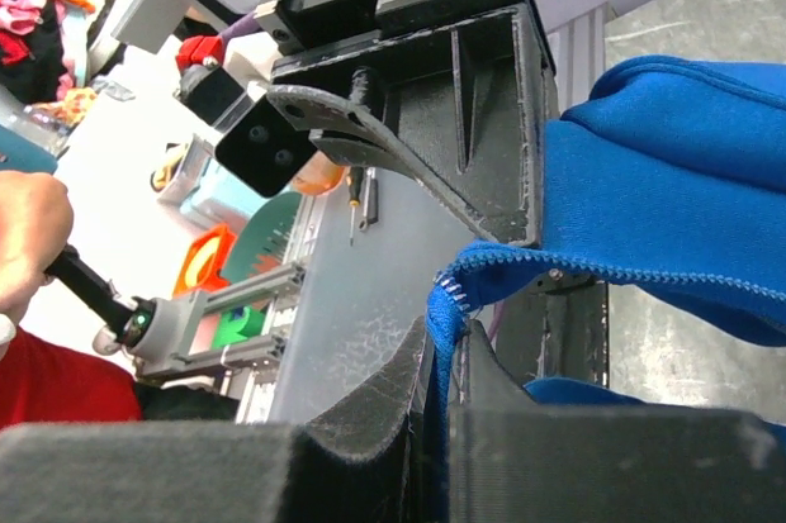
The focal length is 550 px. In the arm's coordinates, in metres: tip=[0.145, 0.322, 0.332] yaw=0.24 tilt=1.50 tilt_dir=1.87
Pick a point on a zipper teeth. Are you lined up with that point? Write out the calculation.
Zipper teeth: at (486, 256)
Going straight down, the gripper lands at: (757, 514)
Gap right in the picture ~ 0.017 m (as if seen from straight overhead; perspective puts the point's pixel left of the landing spot)
Gap up in the picture ~ 0.012 m
Picture right, in the arm's axes = (cos(yaw), sin(yaw)) = (cos(0.24), sin(0.24)) = (0.971, 0.238)
Picture up, in the arm's axes = (-sin(yaw), cos(yaw)) = (-0.238, 0.971)
Move = gap right * picture right + gap up * picture up = 0.017 * (0.971, 0.238) + 0.012 * (-0.238, 0.971) = (0.014, 0.016) m
Goal = tip + move = (0.145, 0.322) + (0.014, 0.016) = (0.159, 0.338) m
Distance to move = sqrt(0.014**2 + 0.016**2) = 0.021 m
Lined up (within 0.02 m)? 0.021 >= 0.02, so no
